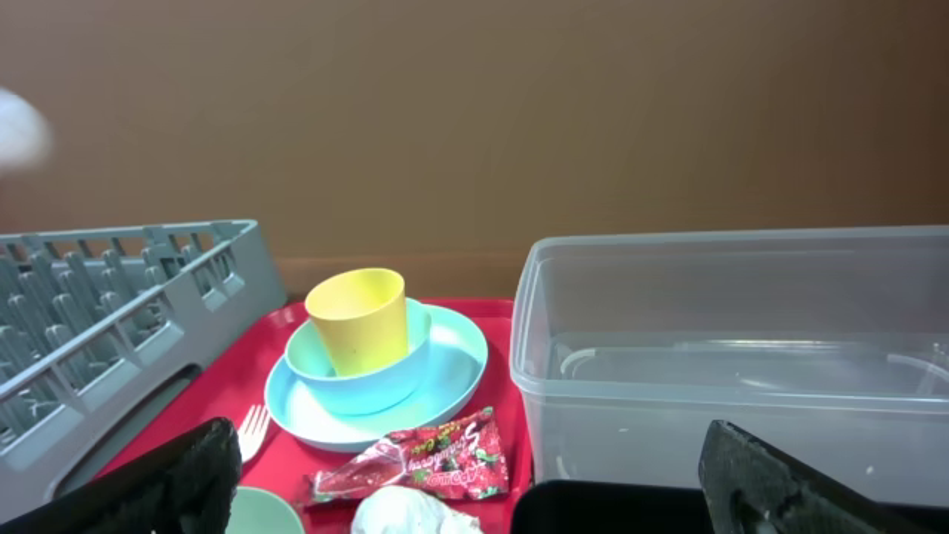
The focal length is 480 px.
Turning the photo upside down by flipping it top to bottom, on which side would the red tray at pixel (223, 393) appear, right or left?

left

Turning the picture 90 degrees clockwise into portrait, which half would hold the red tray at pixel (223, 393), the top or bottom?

top

